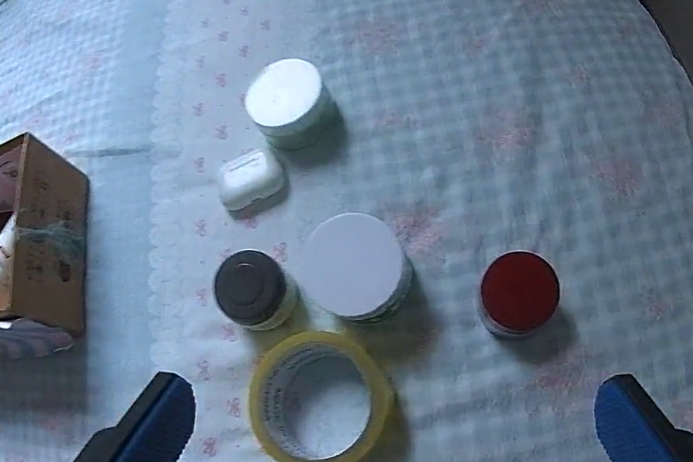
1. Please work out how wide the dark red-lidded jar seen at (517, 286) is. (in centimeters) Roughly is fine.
5 cm
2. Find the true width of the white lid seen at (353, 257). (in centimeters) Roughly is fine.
7 cm
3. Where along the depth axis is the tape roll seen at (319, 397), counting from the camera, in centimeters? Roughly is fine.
33 cm
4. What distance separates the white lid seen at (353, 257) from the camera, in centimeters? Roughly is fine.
31 cm
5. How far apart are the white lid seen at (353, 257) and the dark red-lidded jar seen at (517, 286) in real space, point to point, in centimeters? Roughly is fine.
11 cm
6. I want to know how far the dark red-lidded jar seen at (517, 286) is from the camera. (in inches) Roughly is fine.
12 in
